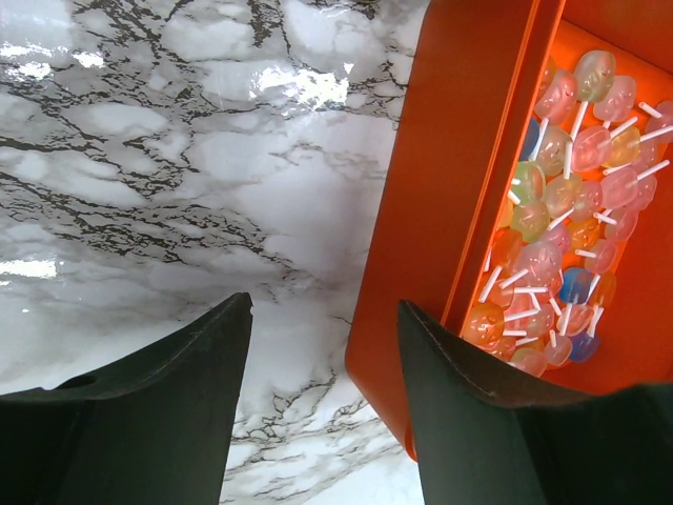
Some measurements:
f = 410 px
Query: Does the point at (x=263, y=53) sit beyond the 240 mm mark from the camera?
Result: nope
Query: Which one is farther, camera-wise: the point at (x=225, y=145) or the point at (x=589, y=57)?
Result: the point at (x=589, y=57)
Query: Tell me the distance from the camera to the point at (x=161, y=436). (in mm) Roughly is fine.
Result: 77 mm
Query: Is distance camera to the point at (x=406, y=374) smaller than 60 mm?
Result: nope
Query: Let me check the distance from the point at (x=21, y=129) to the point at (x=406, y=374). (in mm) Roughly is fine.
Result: 133 mm
